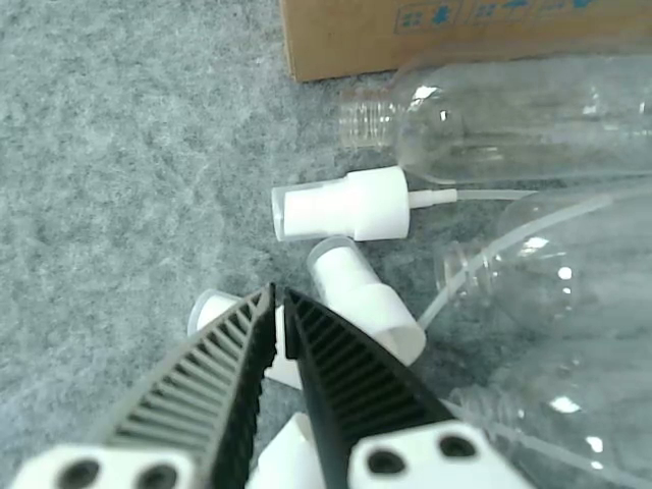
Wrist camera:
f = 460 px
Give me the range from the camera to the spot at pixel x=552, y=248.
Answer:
The spot at pixel x=552, y=248 sits about 13.7 cm away.
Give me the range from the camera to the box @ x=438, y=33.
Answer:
The box @ x=438, y=33 sits about 15.3 cm away.
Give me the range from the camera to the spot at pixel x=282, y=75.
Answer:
The spot at pixel x=282, y=75 sits about 16.9 cm away.
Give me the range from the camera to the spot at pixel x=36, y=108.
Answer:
The spot at pixel x=36, y=108 sits about 17.4 cm away.
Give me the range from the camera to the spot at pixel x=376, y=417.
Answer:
The spot at pixel x=376, y=417 sits about 8.8 cm away.
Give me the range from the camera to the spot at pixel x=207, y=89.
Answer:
The spot at pixel x=207, y=89 sits about 17.0 cm away.
